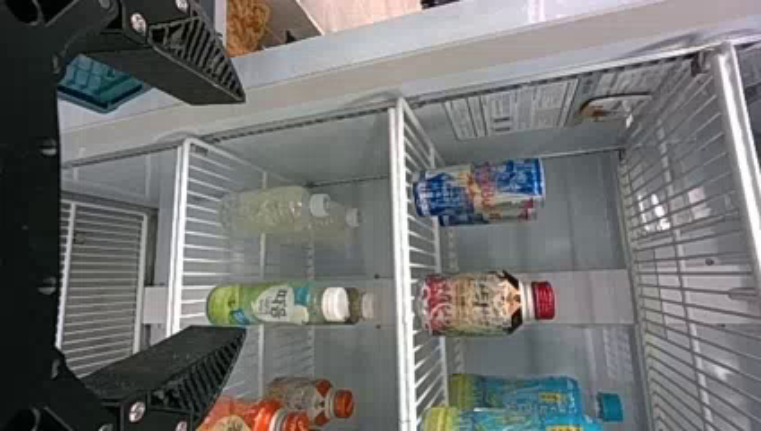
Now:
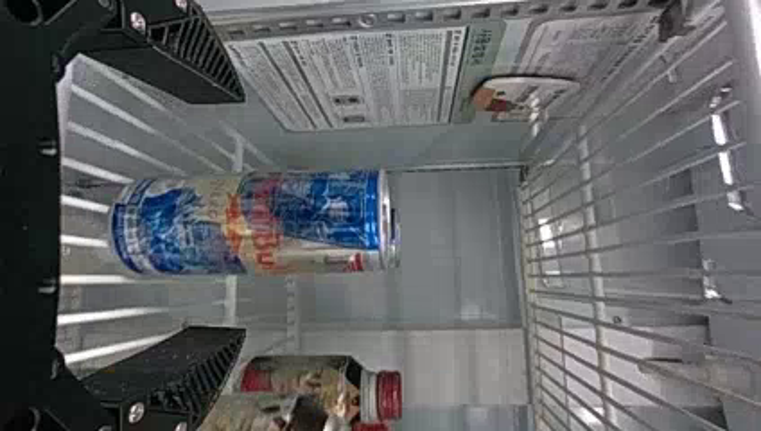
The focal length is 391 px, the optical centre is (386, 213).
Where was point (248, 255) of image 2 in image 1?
[477, 202]
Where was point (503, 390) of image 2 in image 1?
[614, 313]
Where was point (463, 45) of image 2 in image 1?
[577, 86]
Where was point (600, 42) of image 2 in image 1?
[661, 74]
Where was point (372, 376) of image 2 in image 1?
[527, 284]
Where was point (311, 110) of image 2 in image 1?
[478, 126]
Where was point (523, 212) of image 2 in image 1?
[622, 183]
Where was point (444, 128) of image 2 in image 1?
[561, 129]
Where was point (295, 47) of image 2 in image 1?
[483, 98]
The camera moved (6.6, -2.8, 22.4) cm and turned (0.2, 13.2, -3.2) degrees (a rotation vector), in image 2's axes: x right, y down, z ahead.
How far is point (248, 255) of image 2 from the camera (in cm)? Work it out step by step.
In image 1: (477, 202)
Lens distortion: small
With the camera's turn undone = (477, 202) rotated by (-0.2, -13.2, 3.2) degrees = (386, 206)
Shift in x = 386 - 248 = 138 px
Pixels from centre = 386 - 386 = 0 px
Depth = (focal length * move right - pixels from centre * move ahead) / shift = (391 * 6.6 - 0 * 22.4) / 138 = (2580.6 - 0) / 138 = 2580.6 / 138 = 18.7 cm
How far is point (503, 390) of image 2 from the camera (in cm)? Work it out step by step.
In image 1: (614, 313)
Lens distortion: small
With the camera's turn undone = (614, 313) rotated by (-0.2, -13.2, 3.2) degrees = (501, 314)
Shift in y = 314 - 390 = -76 px
Pixels from centre = 314 - 213 = 101 px
Depth = (focal length * move down - pixels from centre * move ahead) / shift = (391 * (-2.8) - 101 * 22.4) / (-76) = (-1094.8 - 2262.4) / (-76) = -3357.2 / (-76) = 44.2 cm
